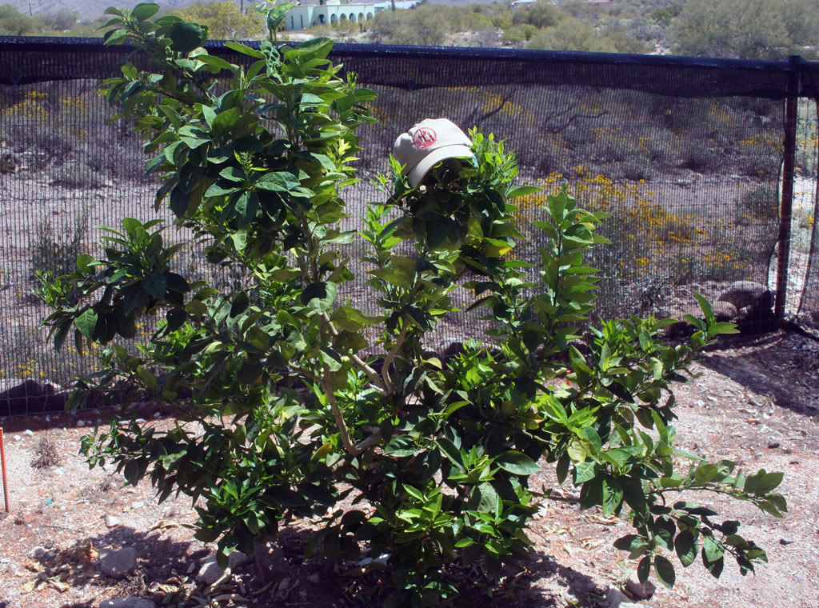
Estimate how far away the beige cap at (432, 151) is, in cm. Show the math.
Opposite edges: (400, 163), (463, 130)
Actual size ≈ 21.0 cm
Size in the image = √((463 - 400)² + (163 - 130)²) = 71 px
Focal length ≈ 760 px
Depth = focal length × actual size / size in the image = 760 × 21.0 / 71 = 224.8 cm
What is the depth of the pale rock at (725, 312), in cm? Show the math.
Opposite edges: (713, 311), (738, 311)
Actual size ≈ 20.2 cm
Size in the image = 738 - 713 = 25 px
Depth = focal length × actual size / size in the image = 760 × 20.2 / 25 = 614.1 cm
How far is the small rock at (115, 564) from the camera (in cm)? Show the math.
Opposite edges: (97, 562), (136, 562)
Actual size ≈ 15.9 cm
Size in the image = 136 - 97 = 39 px
Depth = focal length × actual size / size in the image = 760 × 15.9 / 39 = 309.8 cm
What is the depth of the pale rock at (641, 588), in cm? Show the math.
Opposite edges: (625, 580), (654, 593)
Actual size ≈ 12.7 cm
Size in the image = √((654 - 625)² + (593 - 580)²) = 32 px
Depth = focal length × actual size / size in the image = 760 × 12.7 / 32 = 301.6 cm
